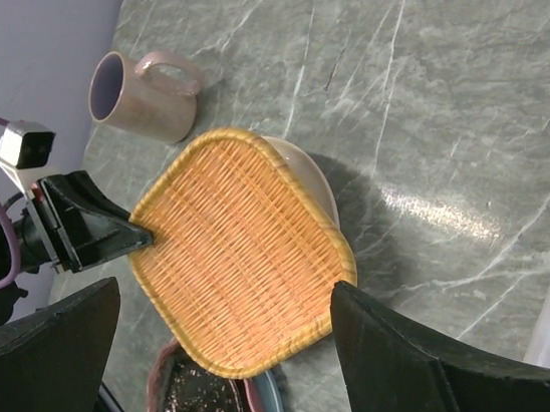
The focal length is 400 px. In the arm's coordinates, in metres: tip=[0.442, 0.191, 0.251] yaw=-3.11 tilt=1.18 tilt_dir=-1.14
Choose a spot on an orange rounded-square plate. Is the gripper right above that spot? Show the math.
Orange rounded-square plate: at (244, 266)
Going straight down, the gripper lands at: (432, 291)
Error right in the image ≈ -0.136 m
Error up in the image ≈ 0.024 m
Image right, in the arm's axes = (cos(yaw), sin(yaw)) = (cos(-3.11), sin(-3.11)) = (-1.000, -0.032)
Image up, in the arm's axes = (-sin(yaw), cos(yaw)) = (0.032, -1.000)
Move = error right × image right + error up × image up = -0.136 × (-1.000, -0.032) + 0.024 × (0.032, -1.000) = (0.137, -0.020) m
Target = tip + move = (0.442, 0.191) + (0.137, -0.020) = (0.579, 0.171) m
Length of the move = √(0.137² + (-0.020)²) = 0.138 m
Lined up (within 0.02 m)? 0.138 ≥ 0.02, so no
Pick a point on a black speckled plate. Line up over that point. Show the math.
Black speckled plate: at (199, 411)
Going straight down, the gripper lands at: (432, 291)
Error right in the image ≈ -0.248 m
Error up in the image ≈ -0.133 m
Image right, in the arm's axes = (cos(yaw), sin(yaw)) = (cos(-3.11), sin(-3.11)) = (-1.000, -0.032)
Image up, in the arm's axes = (-sin(yaw), cos(yaw)) = (0.032, -1.000)
Move = error right × image right + error up × image up = -0.248 × (-1.000, -0.032) + (-0.133) × (0.032, -1.000) = (0.244, 0.141) m
Target = tip + move = (0.442, 0.191) + (0.244, 0.141) = (0.686, 0.332) m
Length of the move = √(0.244² + 0.141²) = 0.282 m
Lined up already (within 0.02 m)? 0.282 ≥ 0.02, so no
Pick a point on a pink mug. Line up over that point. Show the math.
Pink mug: at (144, 95)
Going straight down, the gripper lands at: (432, 291)
Error right in the image ≈ -0.280 m
Error up in the image ≈ 0.236 m
Image right, in the arm's axes = (cos(yaw), sin(yaw)) = (cos(-3.11), sin(-3.11)) = (-1.000, -0.032)
Image up, in the arm's axes = (-sin(yaw), cos(yaw)) = (0.032, -1.000)
Move = error right × image right + error up × image up = -0.280 × (-1.000, -0.032) + 0.236 × (0.032, -1.000) = (0.288, -0.227) m
Target = tip + move = (0.442, 0.191) + (0.288, -0.227) = (0.730, -0.036) m
Length of the move = √(0.288² + (-0.227)²) = 0.367 m
Lined up already (within 0.02 m)? 0.367 ≥ 0.02, so no
